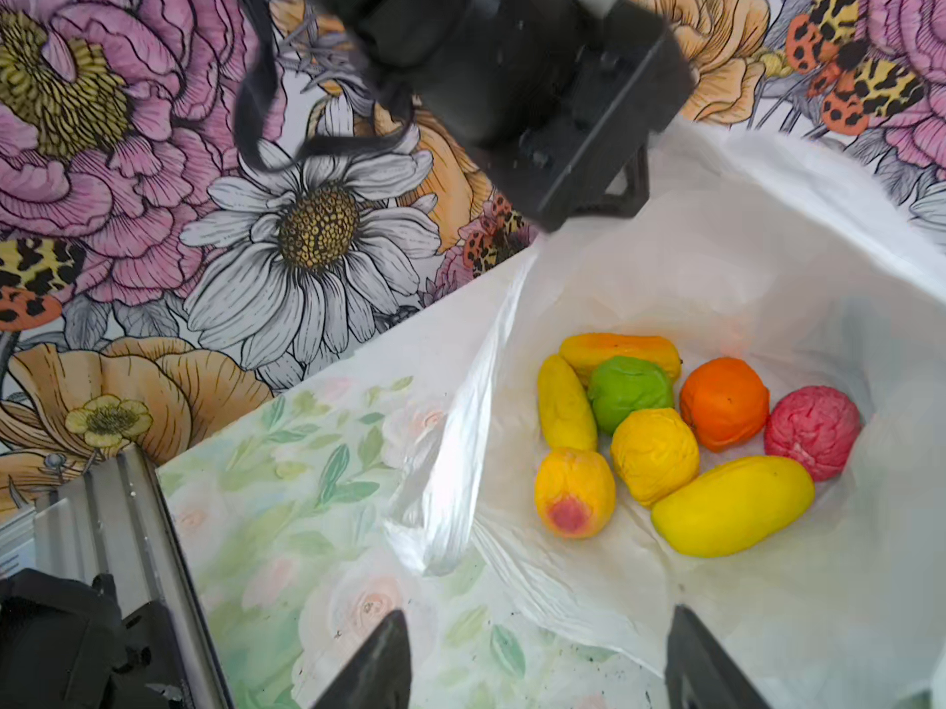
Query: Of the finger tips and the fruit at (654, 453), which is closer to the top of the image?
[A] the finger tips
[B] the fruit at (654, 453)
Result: B
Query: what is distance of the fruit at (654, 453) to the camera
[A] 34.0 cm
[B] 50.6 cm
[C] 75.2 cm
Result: A
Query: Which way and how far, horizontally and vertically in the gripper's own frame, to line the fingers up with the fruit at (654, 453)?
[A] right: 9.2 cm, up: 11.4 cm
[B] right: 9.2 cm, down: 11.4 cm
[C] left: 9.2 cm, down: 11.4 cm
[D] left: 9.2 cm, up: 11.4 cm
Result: B
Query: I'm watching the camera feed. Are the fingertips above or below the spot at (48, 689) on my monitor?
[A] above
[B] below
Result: A
